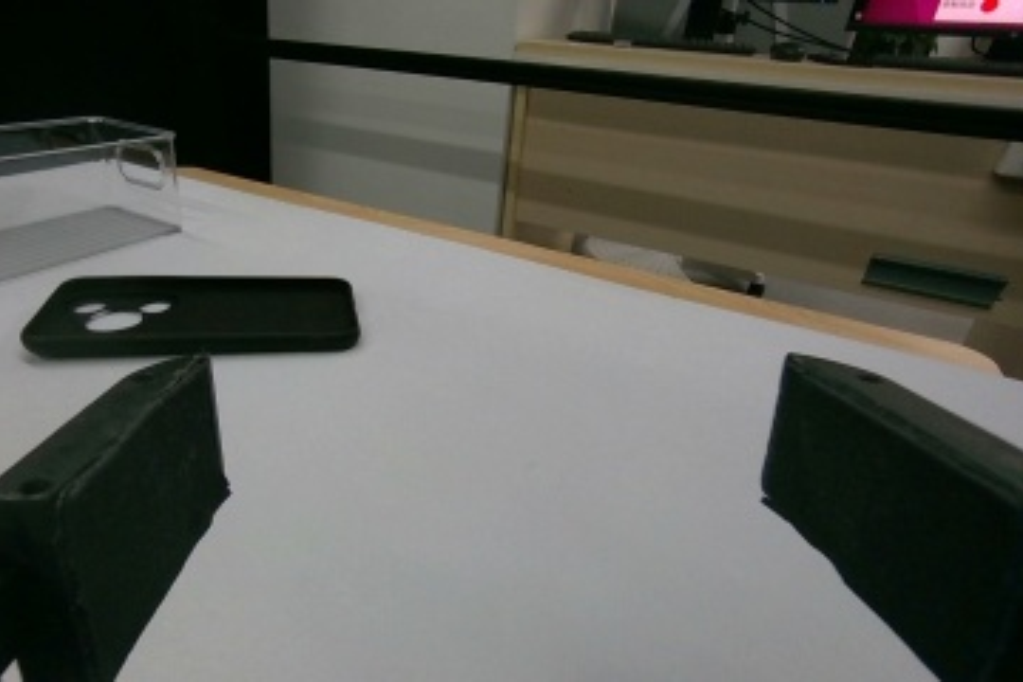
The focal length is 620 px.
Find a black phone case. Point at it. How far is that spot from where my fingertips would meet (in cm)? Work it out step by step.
Where the fingertips would meet: at (485, 376), depth ≈ 11.2 cm
Black phone case: at (109, 316), depth ≈ 34.5 cm
Forward = object depth − fingertip depth = 34.5 − 11.2 = 23.3 cm
Right of the fingertips ≈ -19.2 cm
Down from the fingertips ≈ -2.0 cm
Straight-line distance = √(forward² + right² + down²) = √(23.3² + (-19.2)² + (-2.0)²) = 30.3 cm
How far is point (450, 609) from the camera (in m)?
0.188
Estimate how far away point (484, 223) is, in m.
1.611
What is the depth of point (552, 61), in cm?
137.8
